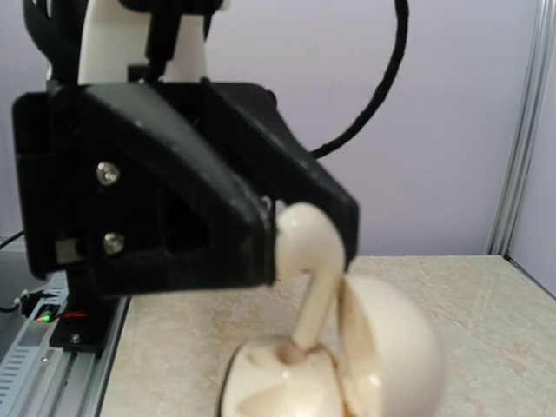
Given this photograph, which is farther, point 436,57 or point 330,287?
point 436,57

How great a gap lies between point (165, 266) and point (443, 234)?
874 mm

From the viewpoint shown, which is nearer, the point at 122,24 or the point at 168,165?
the point at 168,165

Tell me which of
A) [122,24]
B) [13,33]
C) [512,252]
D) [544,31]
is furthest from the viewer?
[512,252]

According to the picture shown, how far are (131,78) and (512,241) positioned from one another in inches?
36.86

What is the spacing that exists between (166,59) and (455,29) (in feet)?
2.45

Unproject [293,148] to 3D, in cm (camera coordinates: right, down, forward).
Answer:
(0.5, -1.5, 11.2)

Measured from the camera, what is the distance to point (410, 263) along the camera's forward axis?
80.0cm

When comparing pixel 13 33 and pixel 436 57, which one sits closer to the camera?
pixel 13 33

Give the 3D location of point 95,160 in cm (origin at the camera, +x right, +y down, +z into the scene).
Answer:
(-5.0, -1.4, 11.9)

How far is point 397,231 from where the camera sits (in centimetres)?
86.9

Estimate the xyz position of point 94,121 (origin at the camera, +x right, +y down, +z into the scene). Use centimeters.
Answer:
(-4.8, -2.4, 11.3)

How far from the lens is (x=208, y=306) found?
2.045 ft

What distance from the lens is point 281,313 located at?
2.039 ft

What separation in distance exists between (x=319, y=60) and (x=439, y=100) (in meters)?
0.24

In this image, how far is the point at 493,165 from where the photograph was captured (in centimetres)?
84.9

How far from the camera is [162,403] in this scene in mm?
439

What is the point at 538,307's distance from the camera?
0.67 metres

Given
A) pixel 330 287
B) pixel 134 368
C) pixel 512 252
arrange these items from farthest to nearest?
pixel 512 252 → pixel 134 368 → pixel 330 287

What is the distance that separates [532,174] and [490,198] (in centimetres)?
10.0

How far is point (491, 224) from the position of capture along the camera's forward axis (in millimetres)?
900

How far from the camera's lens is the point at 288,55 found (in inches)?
28.21

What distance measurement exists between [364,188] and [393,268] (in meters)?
0.16
